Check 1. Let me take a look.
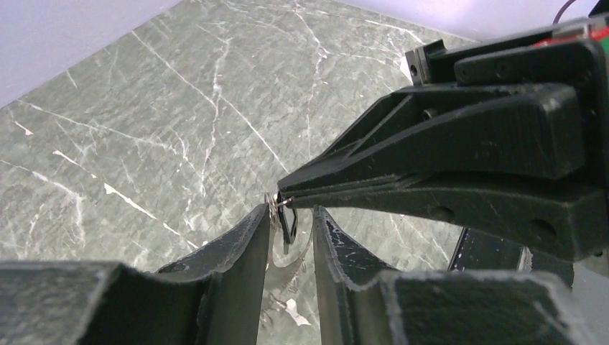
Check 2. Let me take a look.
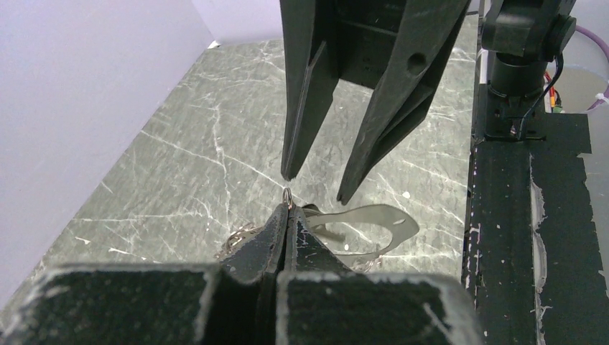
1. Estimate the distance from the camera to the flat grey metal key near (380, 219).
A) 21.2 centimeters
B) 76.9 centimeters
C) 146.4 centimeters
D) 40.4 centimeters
D) 40.4 centimeters
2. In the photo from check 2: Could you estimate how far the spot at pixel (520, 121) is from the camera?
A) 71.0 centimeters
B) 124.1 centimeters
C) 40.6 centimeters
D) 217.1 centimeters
C) 40.6 centimeters
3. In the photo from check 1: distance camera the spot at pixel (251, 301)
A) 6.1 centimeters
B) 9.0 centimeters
B) 9.0 centimeters
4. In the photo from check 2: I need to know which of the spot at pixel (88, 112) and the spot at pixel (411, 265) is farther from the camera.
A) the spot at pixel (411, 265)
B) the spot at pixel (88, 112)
B) the spot at pixel (88, 112)
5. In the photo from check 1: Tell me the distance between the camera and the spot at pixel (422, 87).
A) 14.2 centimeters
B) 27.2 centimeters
A) 14.2 centimeters
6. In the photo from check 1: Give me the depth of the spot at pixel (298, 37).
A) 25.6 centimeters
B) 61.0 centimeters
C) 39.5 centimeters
B) 61.0 centimeters
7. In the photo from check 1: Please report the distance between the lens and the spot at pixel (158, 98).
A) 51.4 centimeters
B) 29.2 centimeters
A) 51.4 centimeters
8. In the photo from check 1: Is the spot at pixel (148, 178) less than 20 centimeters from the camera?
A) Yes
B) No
B) No
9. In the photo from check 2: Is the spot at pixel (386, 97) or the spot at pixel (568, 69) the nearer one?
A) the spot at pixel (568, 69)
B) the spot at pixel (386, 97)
B) the spot at pixel (386, 97)
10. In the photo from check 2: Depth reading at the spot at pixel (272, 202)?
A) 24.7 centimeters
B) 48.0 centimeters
B) 48.0 centimeters
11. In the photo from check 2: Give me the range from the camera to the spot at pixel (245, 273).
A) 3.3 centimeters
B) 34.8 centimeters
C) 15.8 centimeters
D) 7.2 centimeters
D) 7.2 centimeters
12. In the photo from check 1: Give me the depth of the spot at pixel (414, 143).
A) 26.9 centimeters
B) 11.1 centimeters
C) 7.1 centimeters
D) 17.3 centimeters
B) 11.1 centimeters
